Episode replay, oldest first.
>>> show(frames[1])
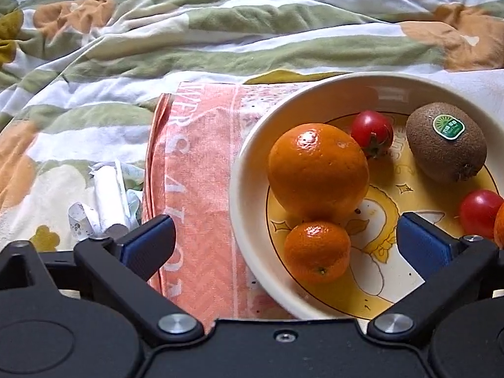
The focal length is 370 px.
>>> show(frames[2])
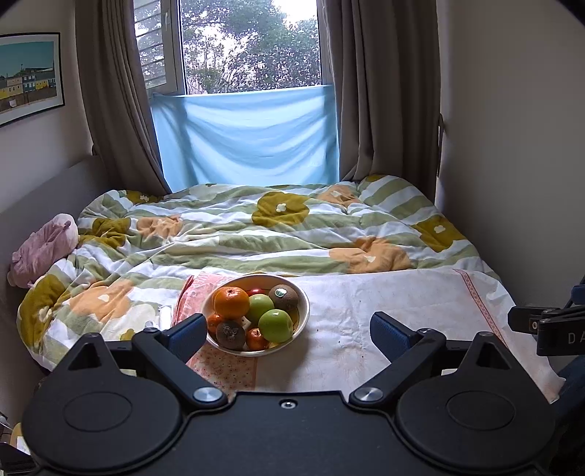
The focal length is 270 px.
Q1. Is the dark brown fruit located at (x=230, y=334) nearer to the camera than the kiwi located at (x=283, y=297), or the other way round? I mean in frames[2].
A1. The dark brown fruit

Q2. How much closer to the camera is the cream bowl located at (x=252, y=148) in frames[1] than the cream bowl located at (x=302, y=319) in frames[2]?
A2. 218 millimeters

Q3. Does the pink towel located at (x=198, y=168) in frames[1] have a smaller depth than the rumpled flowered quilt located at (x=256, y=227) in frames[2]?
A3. Yes

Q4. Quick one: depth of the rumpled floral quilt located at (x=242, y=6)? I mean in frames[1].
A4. 731 millimeters

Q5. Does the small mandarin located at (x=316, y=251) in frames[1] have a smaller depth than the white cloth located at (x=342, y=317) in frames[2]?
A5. Yes

